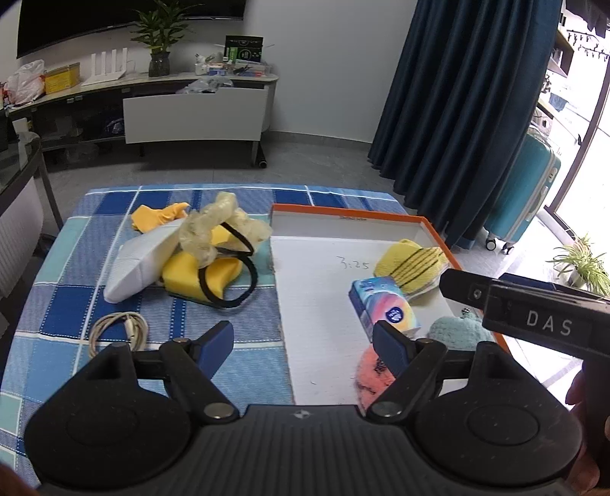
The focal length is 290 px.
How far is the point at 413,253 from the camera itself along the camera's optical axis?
0.315 meters

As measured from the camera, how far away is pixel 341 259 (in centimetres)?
36.5

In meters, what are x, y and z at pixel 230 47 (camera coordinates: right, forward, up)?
(-0.367, 1.106, 1.072)

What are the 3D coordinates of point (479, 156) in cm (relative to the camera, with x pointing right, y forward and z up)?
(71.3, 93.6, 42.0)

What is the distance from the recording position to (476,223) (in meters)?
1.035

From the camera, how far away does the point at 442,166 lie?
3.624ft

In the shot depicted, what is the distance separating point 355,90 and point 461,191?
91.2cm

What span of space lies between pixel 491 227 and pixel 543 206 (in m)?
1.517

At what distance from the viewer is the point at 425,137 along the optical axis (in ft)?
3.963

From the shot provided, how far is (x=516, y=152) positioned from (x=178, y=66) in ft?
5.276

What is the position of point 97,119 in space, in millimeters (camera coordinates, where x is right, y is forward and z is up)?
(-1003, 987, 684)

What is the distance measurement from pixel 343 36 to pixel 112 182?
1.426 m

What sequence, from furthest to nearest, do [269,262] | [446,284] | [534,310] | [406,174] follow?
[406,174] > [269,262] > [446,284] > [534,310]

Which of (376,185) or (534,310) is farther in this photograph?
(376,185)

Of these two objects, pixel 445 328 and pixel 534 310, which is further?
pixel 445 328

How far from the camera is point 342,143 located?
1726 mm

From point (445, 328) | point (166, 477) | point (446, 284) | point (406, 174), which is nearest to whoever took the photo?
point (166, 477)

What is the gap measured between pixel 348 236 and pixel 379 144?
138.6 centimetres

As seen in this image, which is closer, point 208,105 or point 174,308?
point 174,308

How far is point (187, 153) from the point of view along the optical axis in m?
1.346

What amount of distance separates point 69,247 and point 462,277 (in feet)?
1.433

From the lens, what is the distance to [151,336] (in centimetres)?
23.9

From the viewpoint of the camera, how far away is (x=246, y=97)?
3.286 feet
